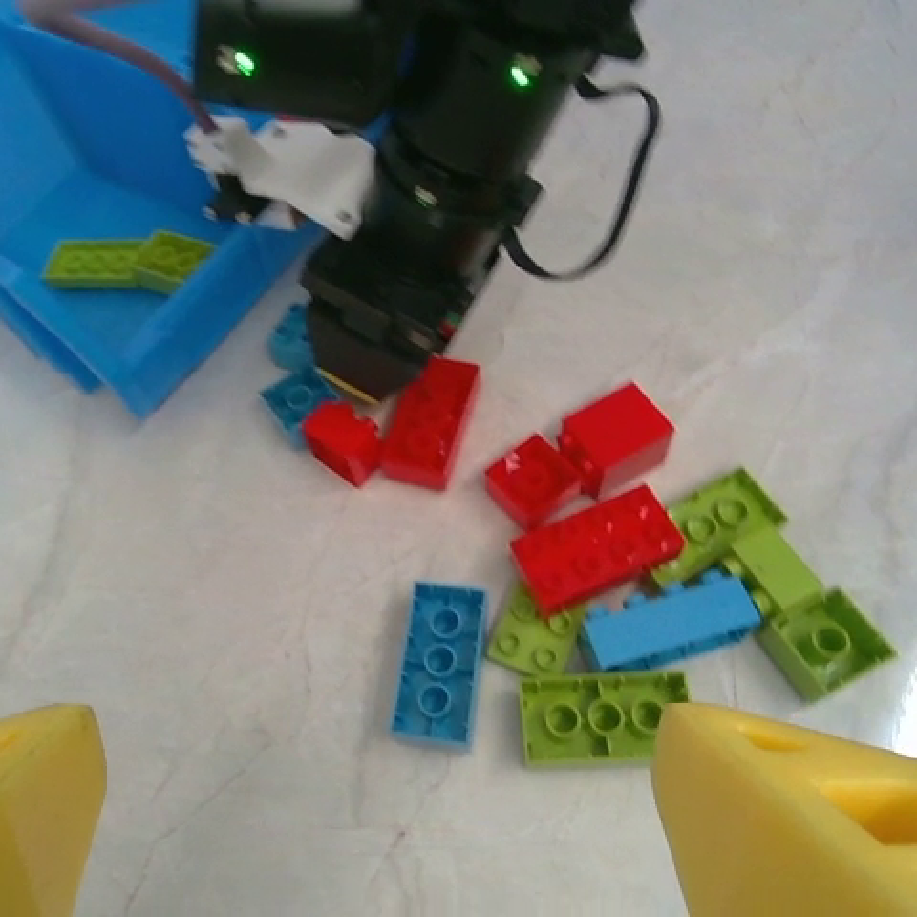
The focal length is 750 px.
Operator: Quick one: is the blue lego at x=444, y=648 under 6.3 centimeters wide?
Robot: Yes.
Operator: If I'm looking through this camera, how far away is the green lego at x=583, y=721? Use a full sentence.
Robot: From the lens, the green lego at x=583, y=721 is about 29 centimeters away.
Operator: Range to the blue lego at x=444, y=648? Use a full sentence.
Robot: The picture puts the blue lego at x=444, y=648 at a depth of 31 centimeters.
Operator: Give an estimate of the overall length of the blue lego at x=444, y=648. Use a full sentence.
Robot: Tip to tip, the blue lego at x=444, y=648 measures about 6 centimeters.
